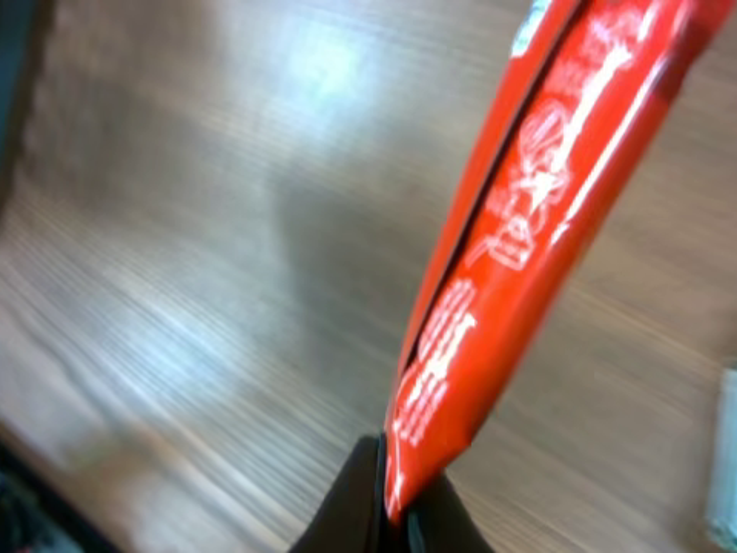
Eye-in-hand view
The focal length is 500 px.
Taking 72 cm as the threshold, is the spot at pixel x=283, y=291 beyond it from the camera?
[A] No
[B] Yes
A
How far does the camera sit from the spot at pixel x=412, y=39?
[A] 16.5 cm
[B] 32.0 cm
B
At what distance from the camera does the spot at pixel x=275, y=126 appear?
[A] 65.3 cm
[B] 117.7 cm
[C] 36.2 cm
C
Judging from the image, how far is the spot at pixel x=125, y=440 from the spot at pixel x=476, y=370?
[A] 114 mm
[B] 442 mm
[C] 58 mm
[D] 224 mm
B
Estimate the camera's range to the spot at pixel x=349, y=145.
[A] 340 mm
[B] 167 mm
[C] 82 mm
A
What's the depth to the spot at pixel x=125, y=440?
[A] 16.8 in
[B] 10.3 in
A
